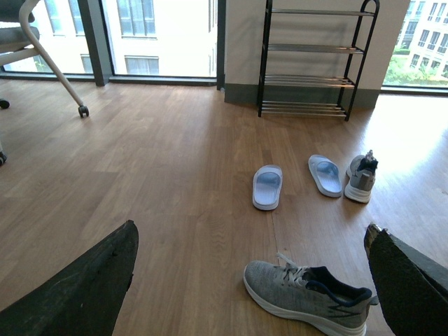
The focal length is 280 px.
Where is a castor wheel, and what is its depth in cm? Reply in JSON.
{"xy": [82, 110], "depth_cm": 156.0}
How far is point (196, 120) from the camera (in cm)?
149.9
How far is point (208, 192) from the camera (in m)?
0.94
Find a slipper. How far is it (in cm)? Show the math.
Location: (268, 178)
Edges: (253, 186), (280, 188)
Apparent span = sqrt((280 - 253)**2 + (188 - 186)**2) = 27 px
Physical span ~ 8.9 cm
Distance from the camera = focal length * physical span / apparent span = 280 * 8.9 / 27 = 92.3 cm
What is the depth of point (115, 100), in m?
1.79
